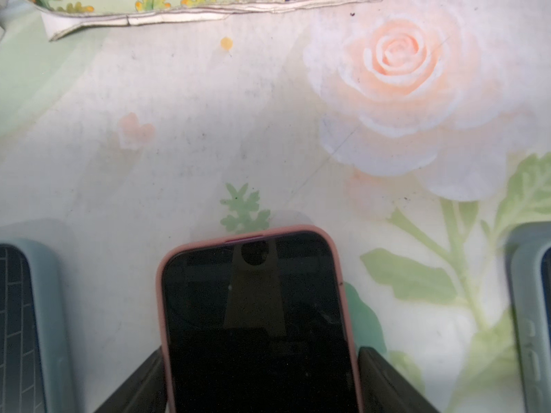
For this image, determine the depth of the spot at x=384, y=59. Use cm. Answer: 12.2 centimeters
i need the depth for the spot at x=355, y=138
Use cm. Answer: 11.4 centimeters
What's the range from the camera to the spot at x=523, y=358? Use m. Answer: 0.102 meters
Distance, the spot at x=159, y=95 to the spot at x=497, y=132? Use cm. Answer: 16.4 centimeters
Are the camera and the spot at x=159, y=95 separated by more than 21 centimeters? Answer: No
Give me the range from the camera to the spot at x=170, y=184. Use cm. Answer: 10.1 centimeters
